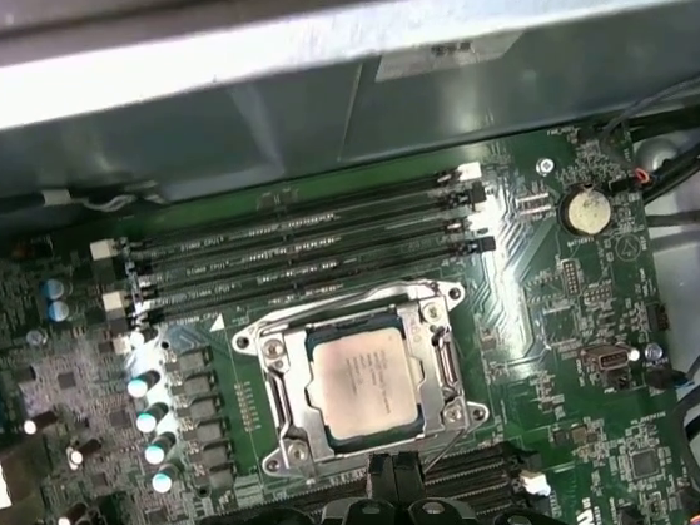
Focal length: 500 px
- How far away from the viewer does point (605, 123) sit, in millimetres? A rough figure will do.
- The camera is 221 mm from point (605, 123).
- Estimate how far point (16, 385) lies from point (281, 162) in the physical scene. (in millimetres) A rough figure will do.
- ~147 mm
- Give the pixel coordinates of the metal-framed socket. Write null for anything that's not in the picture.
- (277, 405)
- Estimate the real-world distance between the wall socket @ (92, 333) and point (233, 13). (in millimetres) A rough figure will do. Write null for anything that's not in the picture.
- null
- Give a pixel on the silvery square cpu, and its distance along the optical axis in millimetres. Write null for anything that's not in the picture.
- (365, 389), 211 mm
